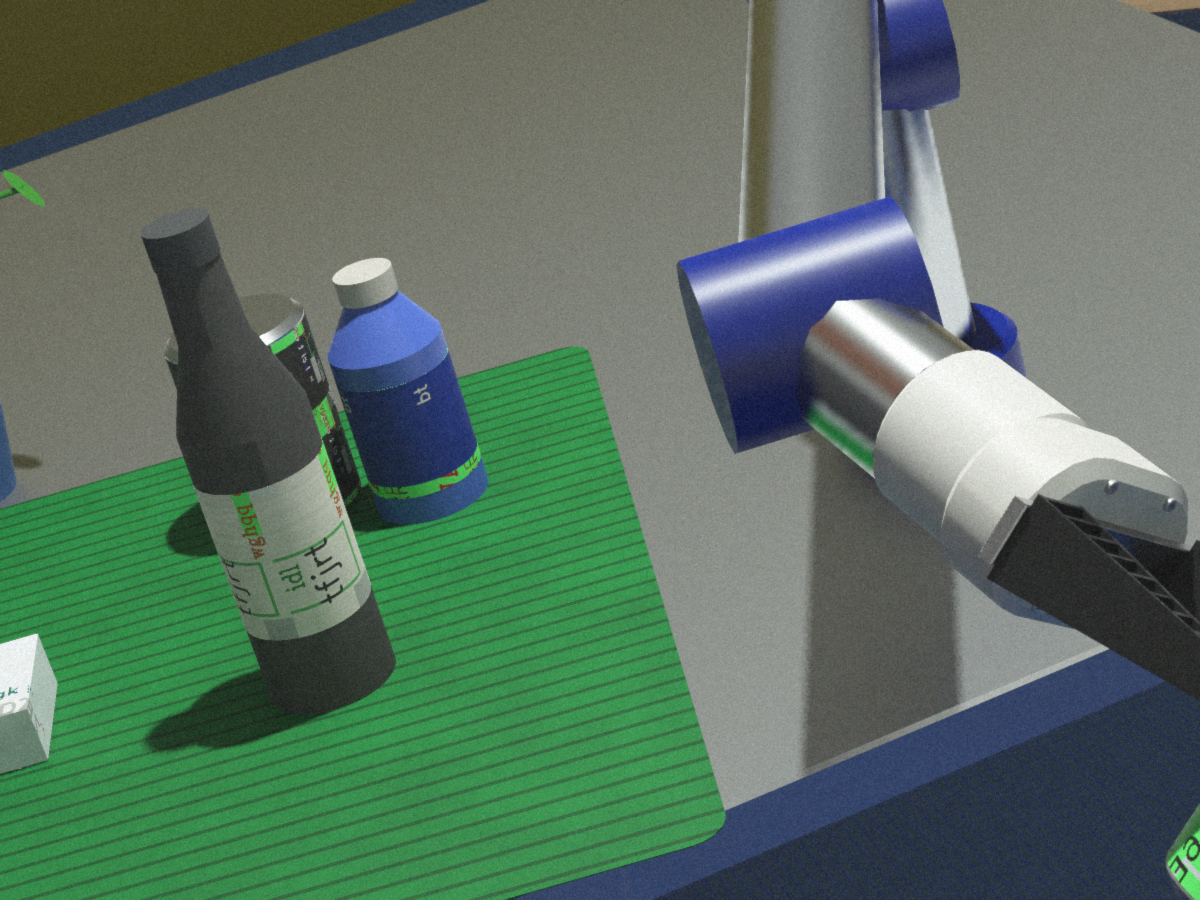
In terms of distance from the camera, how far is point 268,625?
47.09 inches

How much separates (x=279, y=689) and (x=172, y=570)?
0.190 metres

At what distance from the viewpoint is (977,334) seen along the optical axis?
1308 millimetres

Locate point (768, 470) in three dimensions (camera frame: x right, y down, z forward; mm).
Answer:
(82, 10, 1314)

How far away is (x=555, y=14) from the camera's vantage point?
2096 mm

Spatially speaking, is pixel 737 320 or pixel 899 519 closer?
pixel 737 320

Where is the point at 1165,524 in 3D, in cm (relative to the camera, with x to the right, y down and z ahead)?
(18.2, 2.4, 86.8)

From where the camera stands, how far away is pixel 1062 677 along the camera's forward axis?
109.7 centimetres

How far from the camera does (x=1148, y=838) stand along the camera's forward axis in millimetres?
2138

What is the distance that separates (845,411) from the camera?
0.907 meters

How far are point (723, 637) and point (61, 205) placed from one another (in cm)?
95.6

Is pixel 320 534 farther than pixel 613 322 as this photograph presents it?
No

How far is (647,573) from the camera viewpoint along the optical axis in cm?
125.1

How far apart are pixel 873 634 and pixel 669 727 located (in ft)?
0.325

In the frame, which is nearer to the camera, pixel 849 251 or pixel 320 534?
pixel 849 251

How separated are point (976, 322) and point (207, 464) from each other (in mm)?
394

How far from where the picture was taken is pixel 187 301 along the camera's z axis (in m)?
1.141
